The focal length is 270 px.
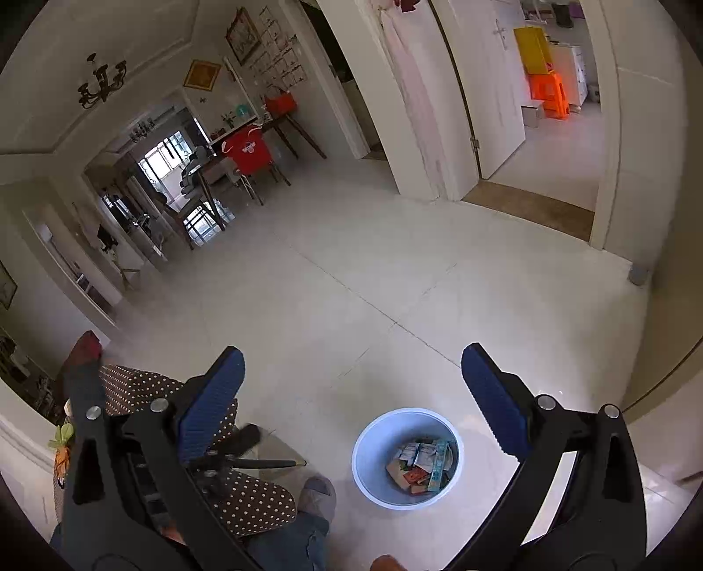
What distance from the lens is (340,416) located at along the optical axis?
890mm

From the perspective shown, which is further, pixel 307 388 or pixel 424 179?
pixel 424 179

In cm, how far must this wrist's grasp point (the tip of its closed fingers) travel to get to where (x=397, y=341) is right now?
94.9

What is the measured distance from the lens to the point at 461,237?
1.29 meters

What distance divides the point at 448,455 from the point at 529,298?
2.204 ft

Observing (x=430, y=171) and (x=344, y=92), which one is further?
(x=344, y=92)

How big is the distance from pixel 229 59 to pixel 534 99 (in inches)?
160.46

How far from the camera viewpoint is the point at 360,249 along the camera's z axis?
1532mm

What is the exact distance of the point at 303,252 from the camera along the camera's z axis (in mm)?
1739

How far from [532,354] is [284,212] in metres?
2.16

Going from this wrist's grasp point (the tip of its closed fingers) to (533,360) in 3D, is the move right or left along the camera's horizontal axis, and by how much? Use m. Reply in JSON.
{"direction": "right", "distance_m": 0.619}

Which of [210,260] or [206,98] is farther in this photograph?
[206,98]

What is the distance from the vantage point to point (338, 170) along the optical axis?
254.7 cm

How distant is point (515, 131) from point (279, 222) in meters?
2.08

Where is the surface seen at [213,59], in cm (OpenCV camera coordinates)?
(-222.2, -339.7, 286.7)

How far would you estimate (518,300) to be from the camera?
92.8 centimetres

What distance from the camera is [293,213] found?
7.350 ft

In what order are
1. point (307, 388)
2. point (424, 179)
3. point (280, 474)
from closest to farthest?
point (280, 474), point (307, 388), point (424, 179)

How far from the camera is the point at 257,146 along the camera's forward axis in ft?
7.78

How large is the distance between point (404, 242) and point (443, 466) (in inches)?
43.31

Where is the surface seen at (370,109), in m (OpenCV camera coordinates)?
(0.097, -0.942, 1.358)

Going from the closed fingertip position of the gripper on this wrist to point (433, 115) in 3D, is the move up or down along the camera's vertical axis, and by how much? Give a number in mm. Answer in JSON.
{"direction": "up", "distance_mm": 826}

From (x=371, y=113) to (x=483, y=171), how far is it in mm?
798

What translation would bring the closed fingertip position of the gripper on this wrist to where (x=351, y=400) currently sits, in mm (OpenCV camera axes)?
(-8, 435, 792)

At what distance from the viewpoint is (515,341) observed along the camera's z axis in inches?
32.47

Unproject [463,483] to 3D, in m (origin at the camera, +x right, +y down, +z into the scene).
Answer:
(0.328, 0.627, 0.573)

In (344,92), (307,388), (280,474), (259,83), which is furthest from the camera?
(259,83)
